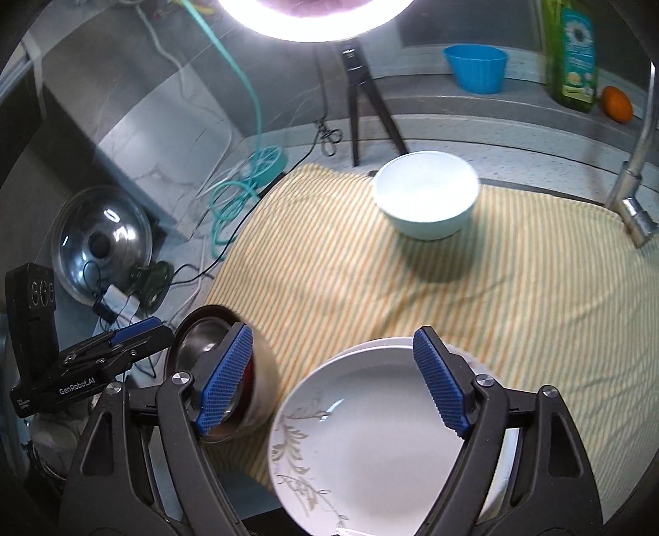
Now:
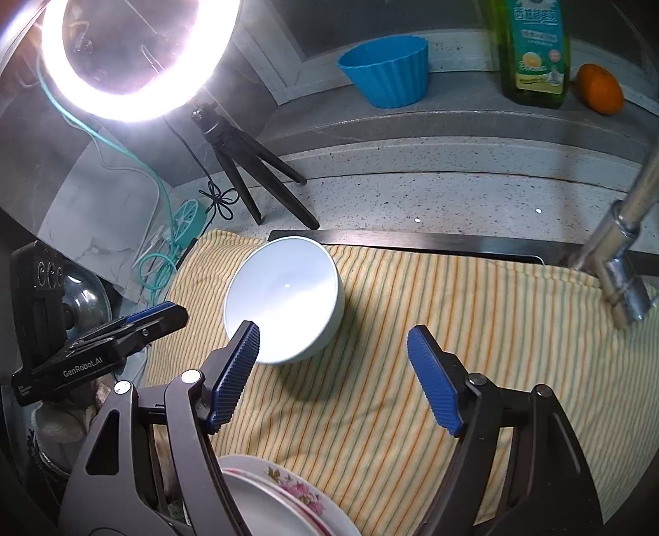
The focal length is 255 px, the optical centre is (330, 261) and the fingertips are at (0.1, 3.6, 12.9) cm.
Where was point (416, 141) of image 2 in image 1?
[493, 120]
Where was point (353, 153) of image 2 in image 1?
[446, 121]
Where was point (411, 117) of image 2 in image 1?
[492, 102]
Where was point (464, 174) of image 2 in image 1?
[524, 151]
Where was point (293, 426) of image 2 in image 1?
[426, 307]
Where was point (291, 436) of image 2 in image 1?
[425, 317]
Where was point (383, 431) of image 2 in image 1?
[507, 300]
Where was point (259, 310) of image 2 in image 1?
[401, 199]
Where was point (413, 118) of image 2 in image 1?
[493, 103]
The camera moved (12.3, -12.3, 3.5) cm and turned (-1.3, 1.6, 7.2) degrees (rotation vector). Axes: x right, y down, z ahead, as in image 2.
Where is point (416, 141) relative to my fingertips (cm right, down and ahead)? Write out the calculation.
Match in image 1: (493, 120)
Lens distortion: too large to triangulate
Depth ≈ 26.9 cm
Right of the camera ≈ 10.3 cm
Down from the camera ≈ -14.4 cm
From the fingertips = (right, down, depth) - fingertips = (10.3, -14.4, 26.9) - (0.1, 3.6, 12.9) = (10.2, -18.0, 14.0) cm
Between the fingers? no
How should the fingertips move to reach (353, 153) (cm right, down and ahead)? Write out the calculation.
Match in image 1: (446, 121)
Lens distortion: too large to triangulate
Depth ≈ 31.1 cm
Right of the camera ≈ 2.9 cm
Down from the camera ≈ -14.1 cm
From the fingertips = (right, down, depth) - fingertips = (2.9, -14.1, 31.1) - (0.1, 3.6, 12.9) = (2.8, -17.7, 18.2) cm
Between the fingers? no
